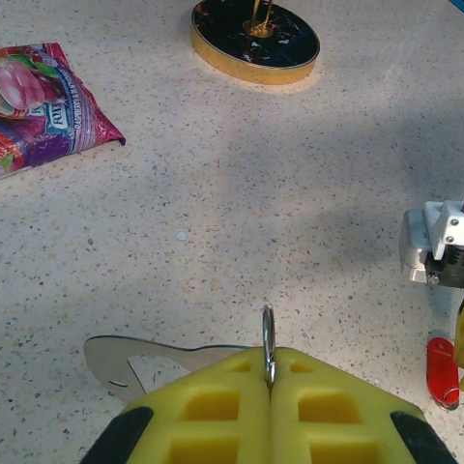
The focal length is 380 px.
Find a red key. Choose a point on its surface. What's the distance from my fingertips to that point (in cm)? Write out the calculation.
Where the fingertips would meet: pixel (270, 369), depth ≈ 9.3 cm
Red key: pixel (443, 372), depth ≈ 26.4 cm
Forward = object depth - fingertip depth = 26.4 - 9.3 = 17.1 cm
Right of the fingertips ≈ 12.4 cm
Down from the fingertips ≈ 6.6 cm
Distance = √(forward² + right² + down²) = √(17.1² + 12.4² + 6.6²) = 22.1 cm
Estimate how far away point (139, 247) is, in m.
0.273
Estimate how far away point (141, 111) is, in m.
0.350
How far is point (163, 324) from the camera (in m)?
0.246
